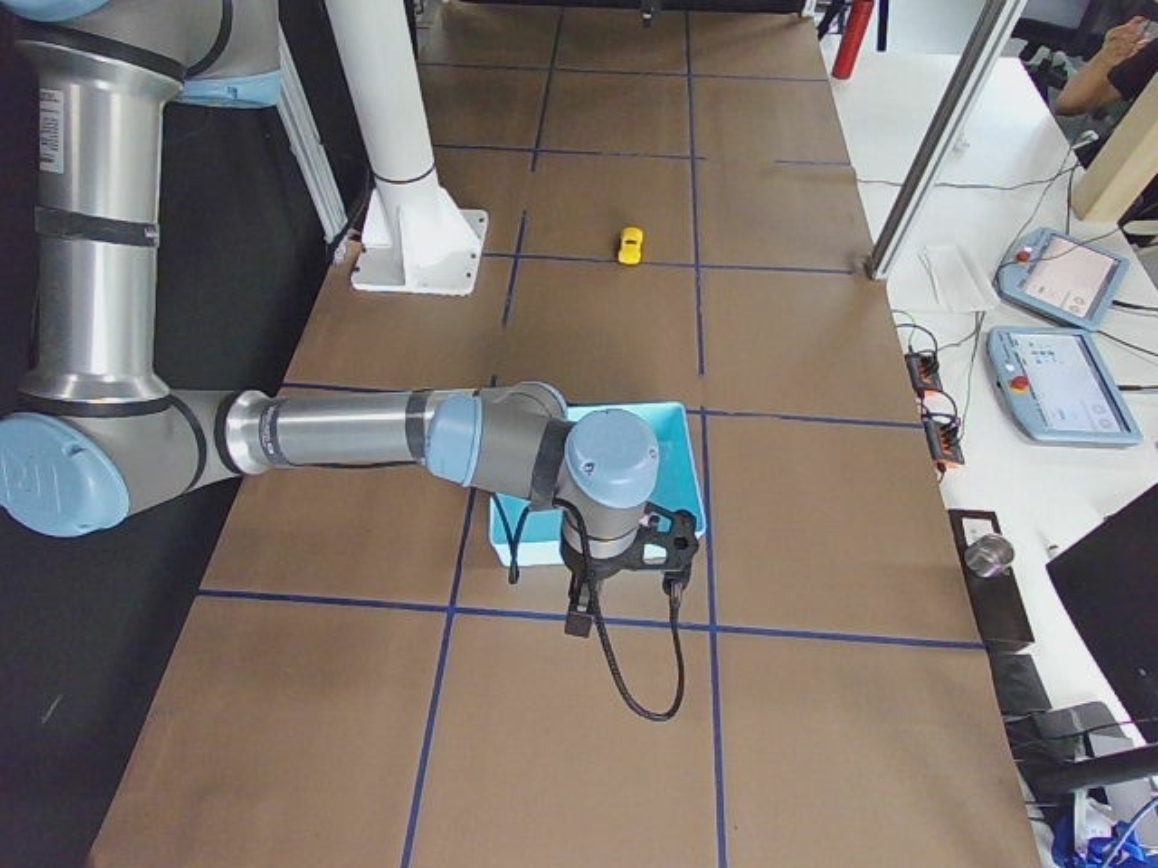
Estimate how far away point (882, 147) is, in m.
1.899
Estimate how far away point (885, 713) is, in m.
0.936
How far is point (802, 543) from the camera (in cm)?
108.9
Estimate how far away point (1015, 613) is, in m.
1.058
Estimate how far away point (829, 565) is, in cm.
106.4
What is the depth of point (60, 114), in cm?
53.2
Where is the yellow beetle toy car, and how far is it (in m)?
(632, 237), 1.464 m
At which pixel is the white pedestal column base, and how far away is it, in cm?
(415, 234), 137.1 cm
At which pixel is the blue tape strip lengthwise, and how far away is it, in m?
(693, 154), 1.708 m
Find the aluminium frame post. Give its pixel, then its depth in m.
(994, 28), 1.016 m
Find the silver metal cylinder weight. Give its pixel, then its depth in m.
(988, 556), 1.086 m
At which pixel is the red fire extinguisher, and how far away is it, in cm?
(854, 31), 201.1 cm
